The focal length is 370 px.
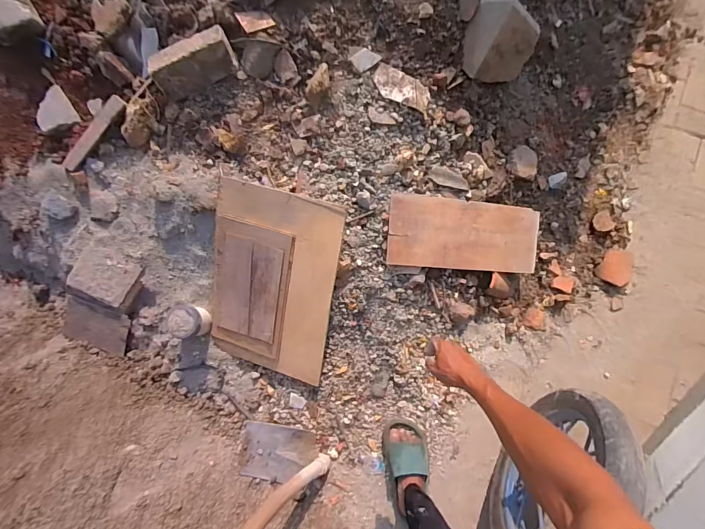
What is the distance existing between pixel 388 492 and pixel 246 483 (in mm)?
424

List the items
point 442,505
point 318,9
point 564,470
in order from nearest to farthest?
point 564,470, point 318,9, point 442,505

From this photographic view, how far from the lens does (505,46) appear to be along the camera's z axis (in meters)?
1.08

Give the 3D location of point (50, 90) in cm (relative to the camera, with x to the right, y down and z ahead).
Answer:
(-83.1, -47.8, 100.9)

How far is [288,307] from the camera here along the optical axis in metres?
1.02

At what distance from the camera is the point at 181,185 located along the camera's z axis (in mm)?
1022

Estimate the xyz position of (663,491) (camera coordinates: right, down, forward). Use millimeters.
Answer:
(640, 468, 784)

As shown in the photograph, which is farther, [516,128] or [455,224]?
[516,128]

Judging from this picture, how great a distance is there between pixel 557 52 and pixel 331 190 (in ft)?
3.00

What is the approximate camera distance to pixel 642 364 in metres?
1.24

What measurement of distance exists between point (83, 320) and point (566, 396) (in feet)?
4.64

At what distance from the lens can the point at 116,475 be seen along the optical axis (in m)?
0.98

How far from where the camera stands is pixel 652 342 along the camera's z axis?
49.34 inches

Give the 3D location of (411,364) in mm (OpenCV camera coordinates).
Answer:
(179, 305, 1141)

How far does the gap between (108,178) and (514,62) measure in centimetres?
124.7

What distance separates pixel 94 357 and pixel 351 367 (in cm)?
79.2

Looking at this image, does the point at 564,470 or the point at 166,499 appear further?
the point at 166,499

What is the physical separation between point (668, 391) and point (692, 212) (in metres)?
0.62

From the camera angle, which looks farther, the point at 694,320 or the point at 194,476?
the point at 694,320

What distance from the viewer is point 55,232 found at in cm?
106.2

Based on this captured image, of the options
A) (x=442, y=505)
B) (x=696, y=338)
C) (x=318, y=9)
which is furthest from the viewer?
(x=696, y=338)

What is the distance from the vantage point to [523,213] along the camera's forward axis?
1158 millimetres

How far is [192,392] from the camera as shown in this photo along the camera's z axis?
3.789 ft
